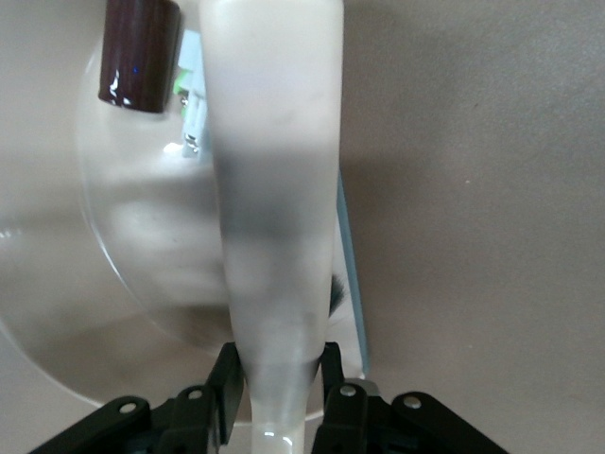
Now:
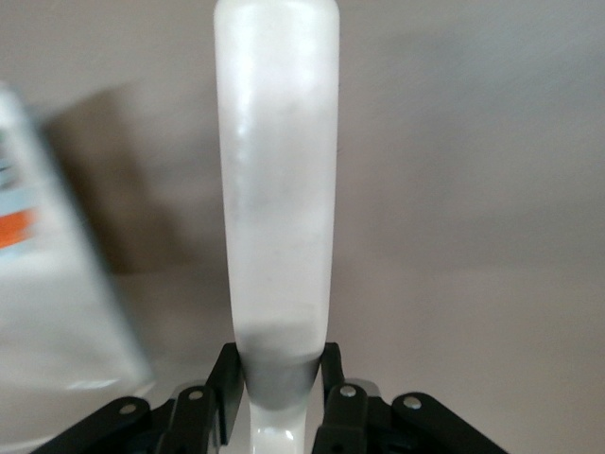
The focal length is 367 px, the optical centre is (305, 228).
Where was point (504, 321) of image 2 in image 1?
out of view
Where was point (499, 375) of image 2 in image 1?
out of view
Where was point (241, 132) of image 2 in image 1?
moved
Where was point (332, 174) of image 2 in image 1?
moved
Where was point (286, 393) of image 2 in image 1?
moved
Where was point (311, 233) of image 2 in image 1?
moved
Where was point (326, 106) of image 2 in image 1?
moved
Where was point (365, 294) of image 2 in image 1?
out of view
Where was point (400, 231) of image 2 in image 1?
out of view
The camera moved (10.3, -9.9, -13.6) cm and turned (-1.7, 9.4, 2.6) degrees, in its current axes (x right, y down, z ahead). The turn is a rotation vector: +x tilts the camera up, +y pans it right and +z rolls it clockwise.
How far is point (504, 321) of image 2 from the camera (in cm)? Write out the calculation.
Match in image 1: out of view, so can't triangulate
Estimated depth ≈ 28.4 cm
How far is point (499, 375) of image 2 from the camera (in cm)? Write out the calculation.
Match in image 1: out of view, so can't triangulate
Estimated depth ≈ 29.3 cm
